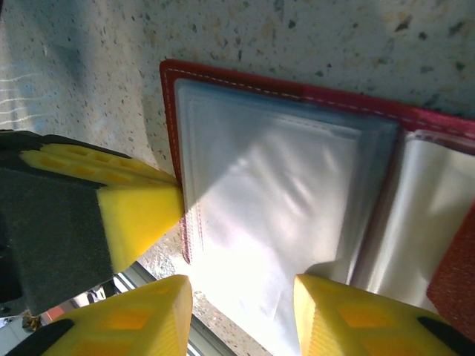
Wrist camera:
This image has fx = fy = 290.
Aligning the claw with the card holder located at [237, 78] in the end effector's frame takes 0.002 meters to the left and 0.061 meters up.
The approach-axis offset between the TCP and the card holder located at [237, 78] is 0.026 meters.
